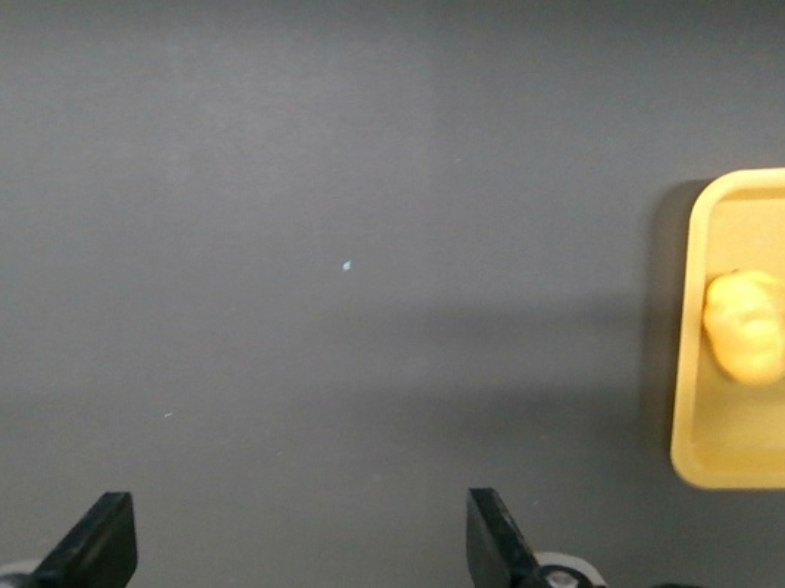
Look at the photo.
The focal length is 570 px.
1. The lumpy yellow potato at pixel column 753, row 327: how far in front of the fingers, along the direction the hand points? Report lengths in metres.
0.263 m
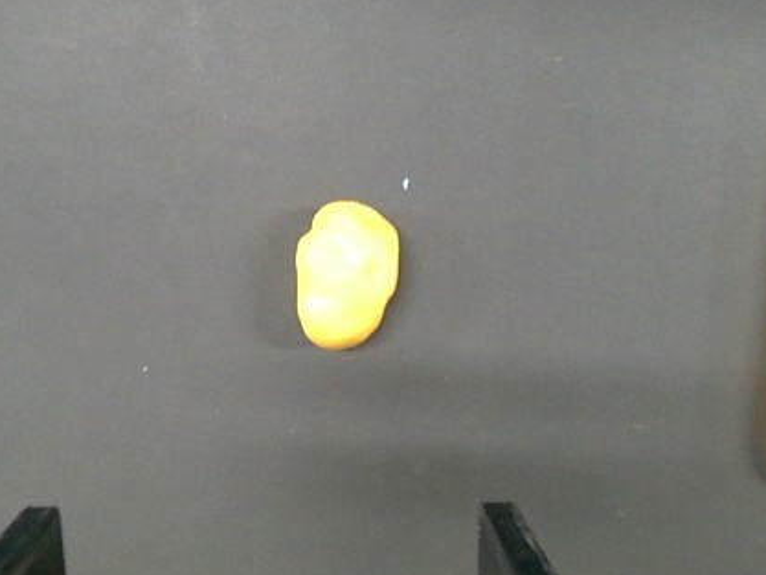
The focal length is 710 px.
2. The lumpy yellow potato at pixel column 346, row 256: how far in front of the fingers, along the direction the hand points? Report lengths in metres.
0.270 m
